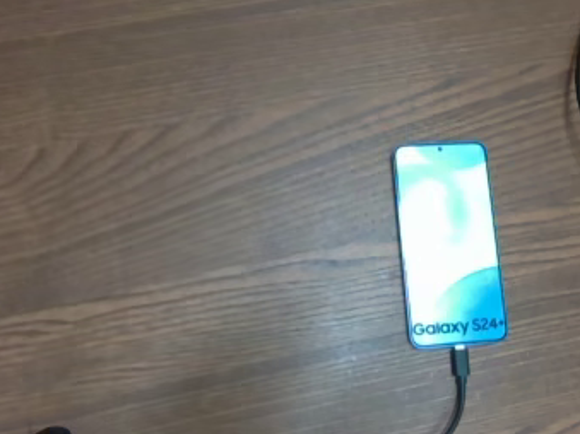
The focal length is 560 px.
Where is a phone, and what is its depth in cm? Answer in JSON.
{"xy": [455, 303], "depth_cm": 42.0}
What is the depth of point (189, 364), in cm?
40.1
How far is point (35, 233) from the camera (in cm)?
40.4
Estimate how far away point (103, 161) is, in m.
0.417
